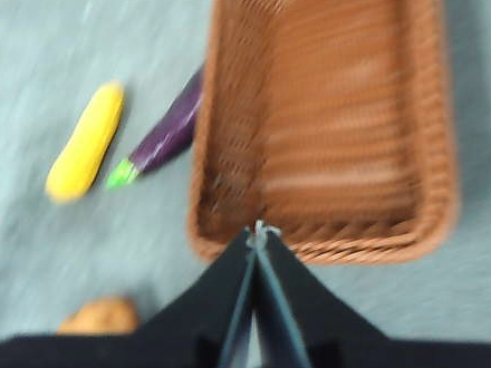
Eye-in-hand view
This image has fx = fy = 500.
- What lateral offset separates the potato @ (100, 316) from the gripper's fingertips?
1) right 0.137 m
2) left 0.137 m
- 2
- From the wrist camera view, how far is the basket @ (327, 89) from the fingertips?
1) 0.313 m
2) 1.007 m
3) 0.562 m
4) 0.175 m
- 1
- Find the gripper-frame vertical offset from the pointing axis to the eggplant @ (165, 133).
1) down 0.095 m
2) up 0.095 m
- 1
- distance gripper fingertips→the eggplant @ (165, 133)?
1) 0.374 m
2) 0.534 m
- 1
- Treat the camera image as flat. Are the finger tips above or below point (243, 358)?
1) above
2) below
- 1
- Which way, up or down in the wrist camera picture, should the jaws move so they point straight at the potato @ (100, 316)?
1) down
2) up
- 1
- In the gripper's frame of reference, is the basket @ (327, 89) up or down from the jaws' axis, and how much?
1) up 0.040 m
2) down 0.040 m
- 2
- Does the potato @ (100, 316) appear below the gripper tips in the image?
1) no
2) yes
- 2
